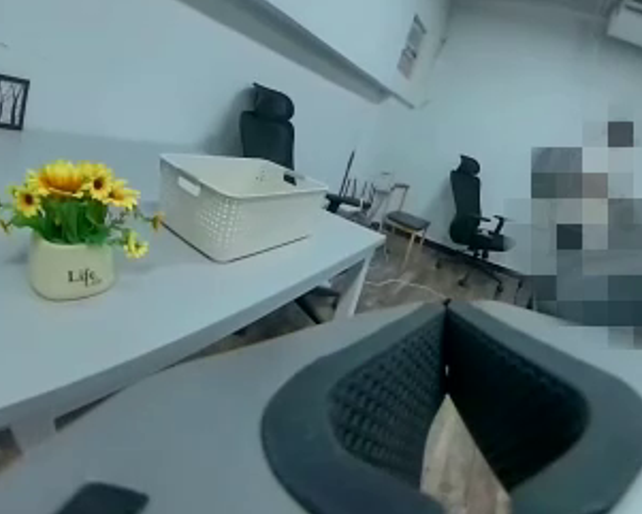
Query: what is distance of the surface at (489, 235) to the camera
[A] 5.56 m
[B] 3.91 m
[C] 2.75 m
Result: C
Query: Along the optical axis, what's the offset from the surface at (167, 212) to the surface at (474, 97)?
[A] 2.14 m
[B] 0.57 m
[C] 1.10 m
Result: A
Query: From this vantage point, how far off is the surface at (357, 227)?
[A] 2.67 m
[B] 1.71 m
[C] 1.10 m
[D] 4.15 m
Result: C
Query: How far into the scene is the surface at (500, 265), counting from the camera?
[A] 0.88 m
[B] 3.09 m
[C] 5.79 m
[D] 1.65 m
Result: B
